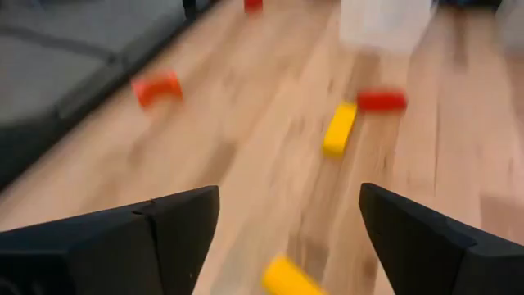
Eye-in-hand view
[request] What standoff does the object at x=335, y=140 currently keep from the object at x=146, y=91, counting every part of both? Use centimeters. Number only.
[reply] 21.9
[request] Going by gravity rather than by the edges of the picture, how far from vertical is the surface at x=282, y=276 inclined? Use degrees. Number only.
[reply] 88
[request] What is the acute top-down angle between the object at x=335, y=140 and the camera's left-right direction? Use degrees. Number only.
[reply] 65
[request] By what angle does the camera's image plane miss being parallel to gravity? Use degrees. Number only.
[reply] 52
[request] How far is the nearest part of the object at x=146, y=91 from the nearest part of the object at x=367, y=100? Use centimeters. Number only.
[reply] 25.5
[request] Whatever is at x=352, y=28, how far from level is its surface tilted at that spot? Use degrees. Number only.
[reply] 88
